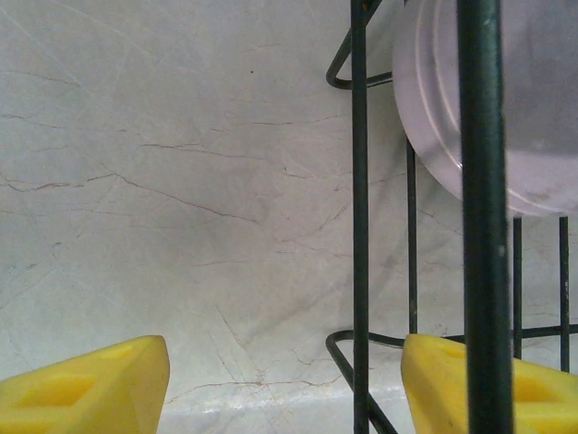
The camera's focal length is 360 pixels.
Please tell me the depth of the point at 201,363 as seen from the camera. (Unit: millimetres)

Close to 144 millimetres.

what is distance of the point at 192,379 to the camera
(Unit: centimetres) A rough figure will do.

14 centimetres or so.

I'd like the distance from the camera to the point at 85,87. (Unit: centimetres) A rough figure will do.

The point at 85,87 sits about 14 centimetres away.

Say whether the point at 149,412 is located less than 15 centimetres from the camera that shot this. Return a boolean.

True

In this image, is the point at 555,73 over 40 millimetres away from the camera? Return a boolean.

True

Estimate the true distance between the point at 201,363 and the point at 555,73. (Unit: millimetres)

148 millimetres

